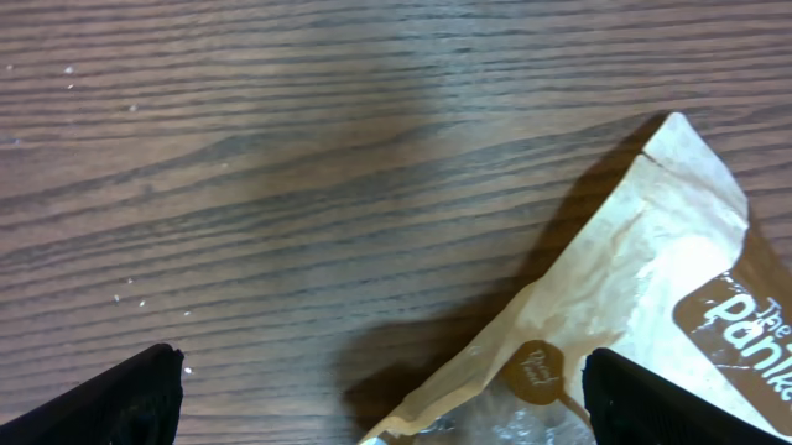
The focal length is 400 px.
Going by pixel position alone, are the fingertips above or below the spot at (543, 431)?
above
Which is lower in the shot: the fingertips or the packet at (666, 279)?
the fingertips
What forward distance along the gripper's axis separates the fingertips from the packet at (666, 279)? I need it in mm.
around 41 millimetres
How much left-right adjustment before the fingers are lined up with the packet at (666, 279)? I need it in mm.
91 millimetres to the right
